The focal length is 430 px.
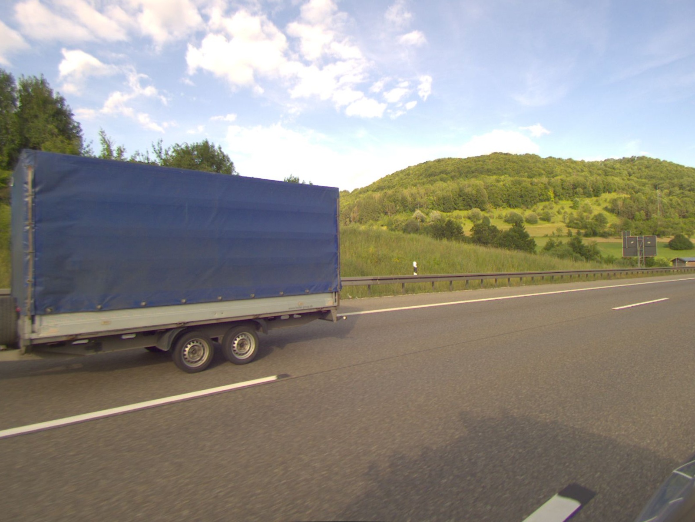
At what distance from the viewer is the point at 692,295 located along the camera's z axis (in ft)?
54.9

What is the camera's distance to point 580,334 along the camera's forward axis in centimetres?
831

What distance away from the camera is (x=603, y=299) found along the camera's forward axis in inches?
592

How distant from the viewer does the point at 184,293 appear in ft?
17.5

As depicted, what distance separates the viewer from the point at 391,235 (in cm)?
2861

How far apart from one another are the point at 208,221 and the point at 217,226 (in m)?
0.13

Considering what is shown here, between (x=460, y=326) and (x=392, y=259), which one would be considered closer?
(x=460, y=326)

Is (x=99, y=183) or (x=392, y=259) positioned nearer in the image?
(x=99, y=183)

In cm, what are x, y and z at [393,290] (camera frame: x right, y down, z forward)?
(187, 116, 1770)

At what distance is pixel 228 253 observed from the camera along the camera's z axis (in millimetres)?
5697

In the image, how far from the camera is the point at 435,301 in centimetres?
1397

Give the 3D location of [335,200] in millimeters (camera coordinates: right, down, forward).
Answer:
(-202, -933, 6939)

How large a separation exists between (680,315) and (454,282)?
9.86 metres

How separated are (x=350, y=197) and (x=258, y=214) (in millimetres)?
1783

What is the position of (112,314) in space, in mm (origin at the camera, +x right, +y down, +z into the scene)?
(-2641, 580, 4813)

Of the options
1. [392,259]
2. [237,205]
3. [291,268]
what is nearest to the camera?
[237,205]

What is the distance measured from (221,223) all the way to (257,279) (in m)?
0.90

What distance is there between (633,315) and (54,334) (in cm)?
1238

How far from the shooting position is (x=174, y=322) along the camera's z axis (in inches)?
206

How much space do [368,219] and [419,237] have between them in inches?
155

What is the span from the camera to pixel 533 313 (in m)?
11.2

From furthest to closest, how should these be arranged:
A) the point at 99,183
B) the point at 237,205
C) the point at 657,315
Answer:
the point at 657,315 → the point at 237,205 → the point at 99,183

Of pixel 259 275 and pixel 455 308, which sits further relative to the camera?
pixel 455 308
